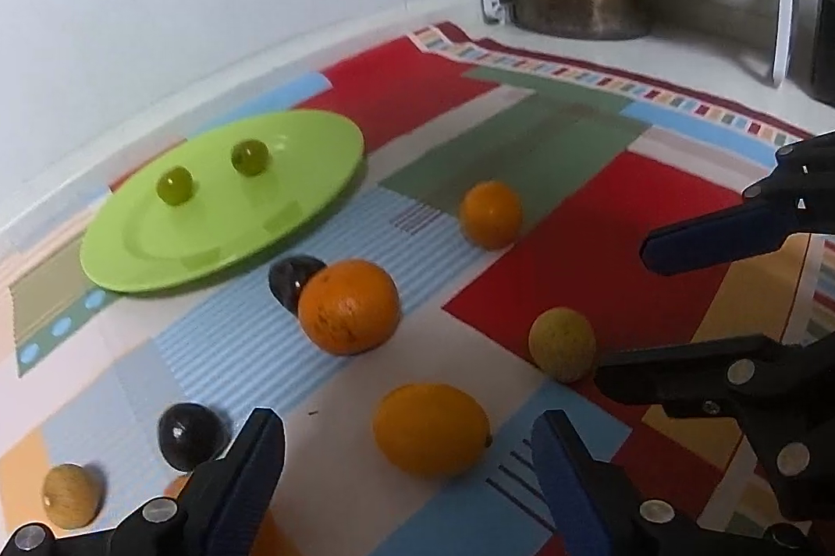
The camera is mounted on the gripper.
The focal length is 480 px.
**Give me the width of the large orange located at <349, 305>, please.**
4.0 centimeters

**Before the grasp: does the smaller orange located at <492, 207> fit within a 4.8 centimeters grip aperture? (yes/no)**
Yes

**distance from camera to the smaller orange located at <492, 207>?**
22.1 centimeters

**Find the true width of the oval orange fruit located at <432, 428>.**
3.7 centimeters

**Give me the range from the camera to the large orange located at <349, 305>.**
18.0 centimeters

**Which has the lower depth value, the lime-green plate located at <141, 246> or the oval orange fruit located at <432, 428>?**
The oval orange fruit

